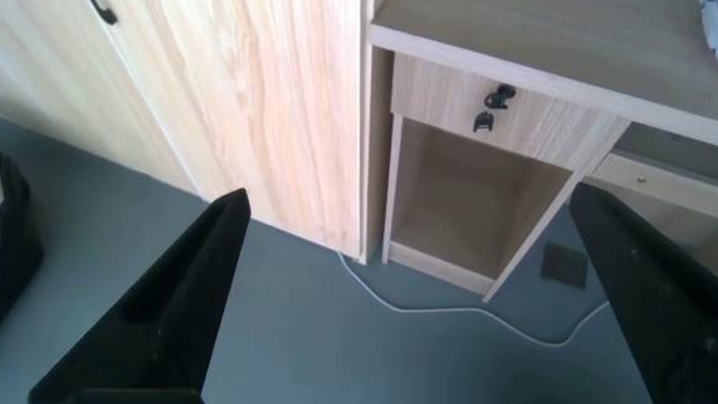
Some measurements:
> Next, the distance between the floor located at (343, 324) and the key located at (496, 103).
About 0.694 metres.
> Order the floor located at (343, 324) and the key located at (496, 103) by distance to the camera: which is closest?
The key.
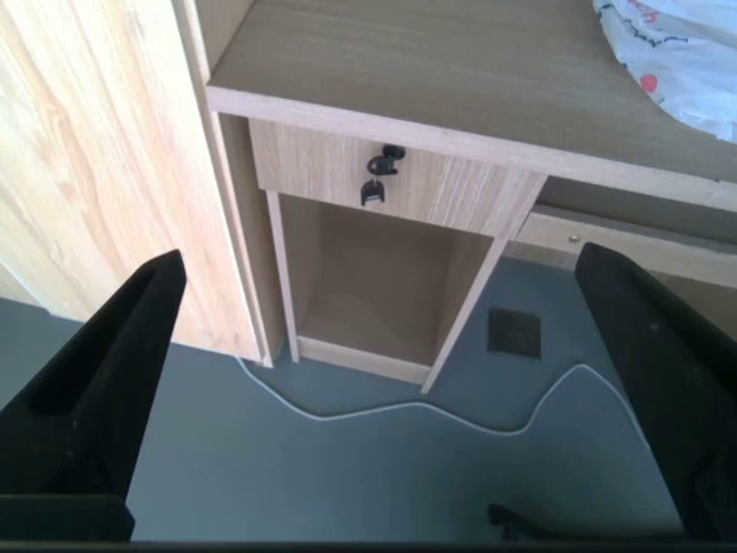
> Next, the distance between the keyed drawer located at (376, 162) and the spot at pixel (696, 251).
About 0.336 metres.
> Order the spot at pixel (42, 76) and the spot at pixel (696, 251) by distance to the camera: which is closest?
The spot at pixel (42, 76).
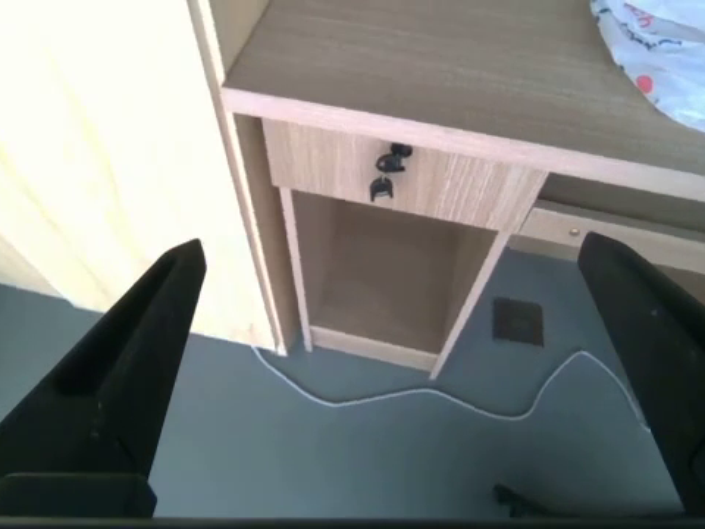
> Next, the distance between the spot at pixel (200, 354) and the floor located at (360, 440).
About 0.394 metres.
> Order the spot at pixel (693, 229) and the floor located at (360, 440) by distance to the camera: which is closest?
The spot at pixel (693, 229).
